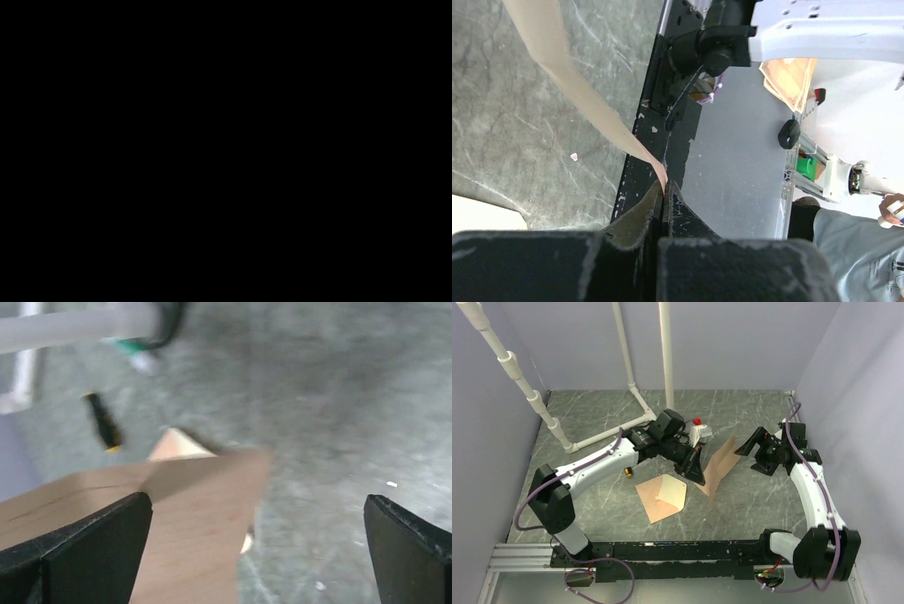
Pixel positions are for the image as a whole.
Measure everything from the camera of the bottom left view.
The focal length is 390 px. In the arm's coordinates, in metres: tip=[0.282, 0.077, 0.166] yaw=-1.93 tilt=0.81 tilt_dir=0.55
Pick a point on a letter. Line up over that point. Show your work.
Letter: pixel (191, 533)
Going straight down, the gripper lands at: (417, 406)
Offset right in the picture ≈ -0.043 m
Offset up in the picture ≈ -0.033 m
Picture right, in the arm's axes = (cos(yaw), sin(yaw)) = (cos(-1.93), sin(-1.93)) = (-0.352, -0.936)
Picture up, in the arm's axes = (-sin(yaw), cos(yaw)) = (0.936, -0.352)
Move = offset right × picture right + offset up × picture up = -0.043 × (-0.352, -0.936) + (-0.033) × (0.936, -0.352) = (-0.016, 0.052) m
New position = tip + move = (0.282, 0.077) + (-0.016, 0.052) = (0.266, 0.129) m
Length of the move = √((-0.016)² + 0.052²) = 0.054 m
Lined up before moving (within 0.02 m)? 0.054 ≥ 0.02, so no
